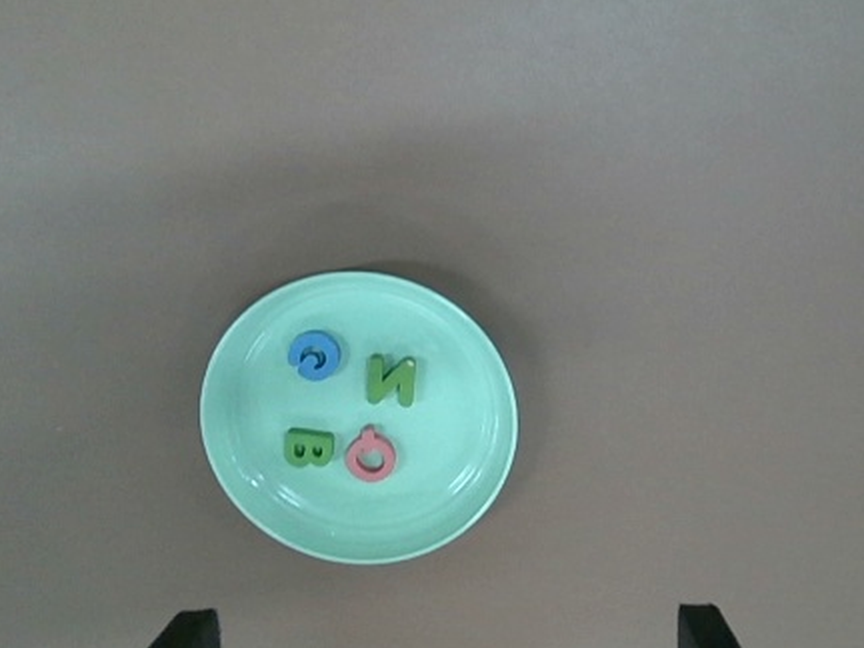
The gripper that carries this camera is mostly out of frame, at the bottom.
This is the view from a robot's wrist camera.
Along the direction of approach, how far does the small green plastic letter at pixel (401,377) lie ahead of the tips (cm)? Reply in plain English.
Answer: Projected onto the approach axis, the distance from the fingertips to the small green plastic letter at pixel (401,377) comes to 33.2 cm.
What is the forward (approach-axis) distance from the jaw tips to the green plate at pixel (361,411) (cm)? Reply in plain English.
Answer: The along-axis distance from the fingertips to the green plate at pixel (361,411) works out to 34.1 cm.
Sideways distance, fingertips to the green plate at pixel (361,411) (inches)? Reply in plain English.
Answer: The lateral offset of the green plate at pixel (361,411) from the gripper fingertips is 3.0 in left.
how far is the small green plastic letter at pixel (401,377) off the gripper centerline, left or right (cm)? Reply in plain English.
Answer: The lateral move that lines the hand up with the small green plastic letter at pixel (401,377) is 4.9 cm left.
